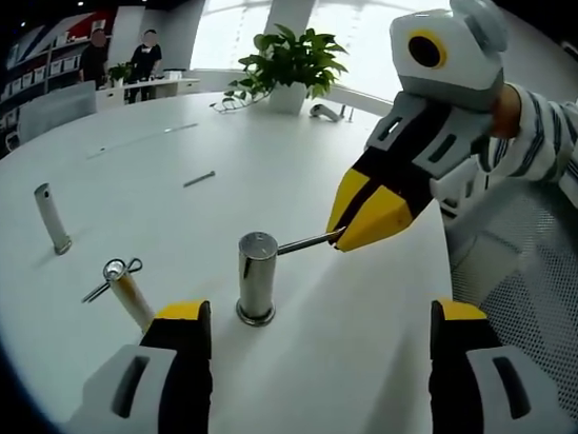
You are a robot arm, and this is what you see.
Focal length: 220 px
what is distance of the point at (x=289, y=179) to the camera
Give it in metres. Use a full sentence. Looking through the camera, the point at (x=289, y=179) is about 0.319 metres away.
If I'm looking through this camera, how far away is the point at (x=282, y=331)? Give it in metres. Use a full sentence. The camera is separated from the point at (x=282, y=331) by 0.136 metres.
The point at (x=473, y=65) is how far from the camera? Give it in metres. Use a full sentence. Along the camera's viewing axis, the point at (x=473, y=65) is 0.069 metres out.
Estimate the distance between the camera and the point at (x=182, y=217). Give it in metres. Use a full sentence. Along the camera's viewing axis, the point at (x=182, y=217) is 0.212 metres out.
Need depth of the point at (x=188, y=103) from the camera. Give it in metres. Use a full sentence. The estimated depth of the point at (x=188, y=103) from the camera is 0.754 metres.
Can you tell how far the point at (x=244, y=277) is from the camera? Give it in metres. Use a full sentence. Measured from the camera, the point at (x=244, y=277) is 0.112 metres away.
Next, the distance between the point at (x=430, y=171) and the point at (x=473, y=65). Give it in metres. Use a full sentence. The Euclidean distance from the point at (x=430, y=171) to the point at (x=473, y=65) measures 0.071 metres.
